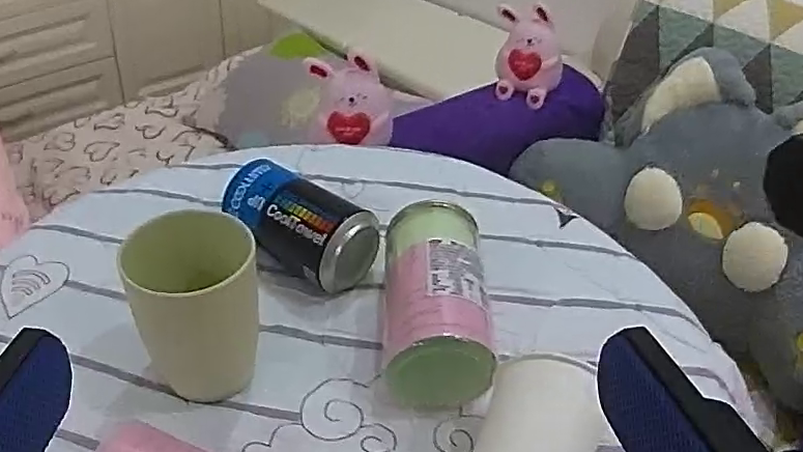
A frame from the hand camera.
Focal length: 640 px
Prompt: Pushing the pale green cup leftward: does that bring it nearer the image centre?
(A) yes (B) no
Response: B

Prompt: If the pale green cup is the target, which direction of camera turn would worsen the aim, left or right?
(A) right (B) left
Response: A

